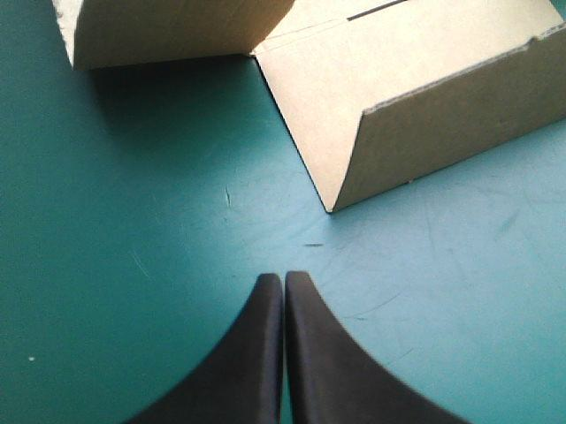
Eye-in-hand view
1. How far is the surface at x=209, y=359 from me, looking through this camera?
The surface at x=209, y=359 lies at roughly 0.077 m from the camera.
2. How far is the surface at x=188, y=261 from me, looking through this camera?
The surface at x=188, y=261 lies at roughly 0.210 m from the camera.
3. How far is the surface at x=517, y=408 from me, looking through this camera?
The surface at x=517, y=408 lies at roughly 0.191 m from the camera.
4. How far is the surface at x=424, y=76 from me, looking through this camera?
The surface at x=424, y=76 lies at roughly 0.241 m from the camera.
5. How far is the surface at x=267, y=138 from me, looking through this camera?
The surface at x=267, y=138 lies at roughly 0.229 m from the camera.
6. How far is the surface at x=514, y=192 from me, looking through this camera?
The surface at x=514, y=192 lies at roughly 0.220 m from the camera.
